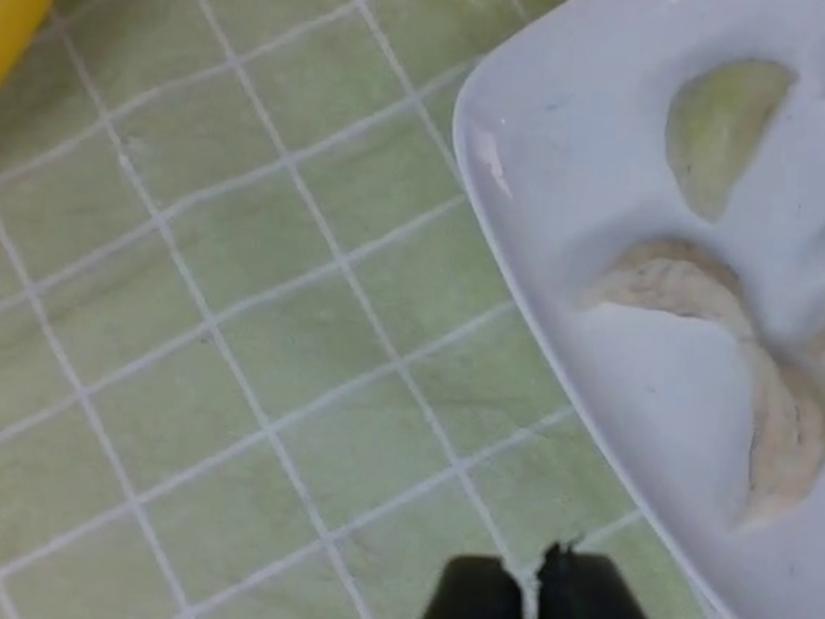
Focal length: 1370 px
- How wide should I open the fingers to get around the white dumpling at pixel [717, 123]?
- About 1.2 in.
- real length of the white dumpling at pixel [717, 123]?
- About 1.9 in.
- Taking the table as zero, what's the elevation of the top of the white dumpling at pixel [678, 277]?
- About 1.1 in.
